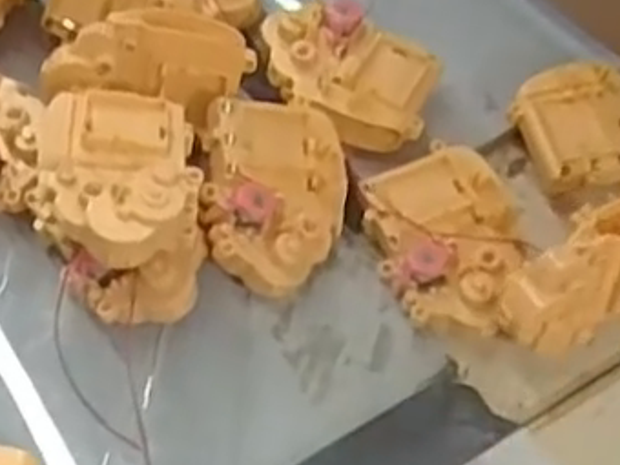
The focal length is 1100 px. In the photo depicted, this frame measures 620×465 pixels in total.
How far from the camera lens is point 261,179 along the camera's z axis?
549mm

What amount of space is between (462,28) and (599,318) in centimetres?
20.3

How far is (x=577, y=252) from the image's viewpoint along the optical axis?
511 millimetres

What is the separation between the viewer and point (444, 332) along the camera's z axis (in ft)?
1.785

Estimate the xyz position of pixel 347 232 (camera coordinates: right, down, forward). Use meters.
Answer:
(0.019, 0.000, 0.574)

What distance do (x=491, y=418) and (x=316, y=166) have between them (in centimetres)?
15.3

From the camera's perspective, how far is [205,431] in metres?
0.520

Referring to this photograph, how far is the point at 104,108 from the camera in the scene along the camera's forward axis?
53.1 cm

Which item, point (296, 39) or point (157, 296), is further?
point (296, 39)

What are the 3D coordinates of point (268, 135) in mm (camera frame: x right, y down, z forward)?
(-21, -49, 557)

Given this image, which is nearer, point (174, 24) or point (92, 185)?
point (92, 185)

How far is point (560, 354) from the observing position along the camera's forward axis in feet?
1.744

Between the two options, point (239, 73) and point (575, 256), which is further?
point (239, 73)

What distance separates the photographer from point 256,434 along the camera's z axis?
20.54 inches

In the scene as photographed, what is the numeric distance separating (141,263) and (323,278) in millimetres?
104

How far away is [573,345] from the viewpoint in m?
0.533

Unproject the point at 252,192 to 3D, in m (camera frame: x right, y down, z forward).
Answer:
(-0.028, -0.019, 0.531)

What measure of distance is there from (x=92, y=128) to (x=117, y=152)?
19 millimetres

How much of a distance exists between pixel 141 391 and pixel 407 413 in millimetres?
128

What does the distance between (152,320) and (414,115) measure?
0.175 metres

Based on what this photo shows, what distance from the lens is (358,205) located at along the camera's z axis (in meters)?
0.571
